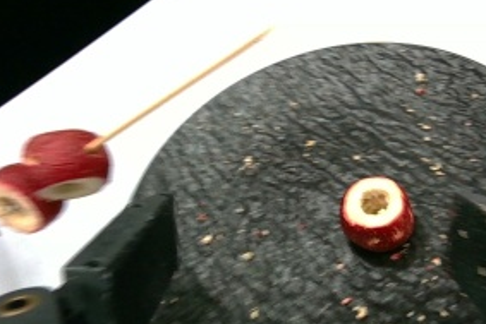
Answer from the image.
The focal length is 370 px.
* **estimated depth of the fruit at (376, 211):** 0.153 metres
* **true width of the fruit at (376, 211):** 0.028 metres
